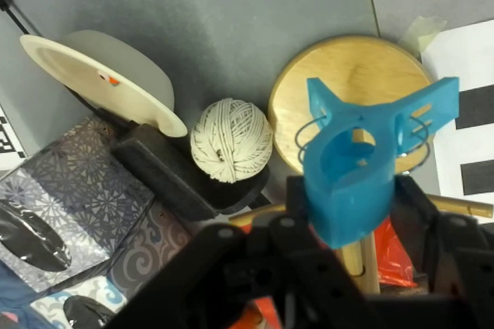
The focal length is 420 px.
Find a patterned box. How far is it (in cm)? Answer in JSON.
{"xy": [71, 200], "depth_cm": 36.2}
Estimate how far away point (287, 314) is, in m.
0.110
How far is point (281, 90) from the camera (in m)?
0.400
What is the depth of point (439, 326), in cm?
8.8
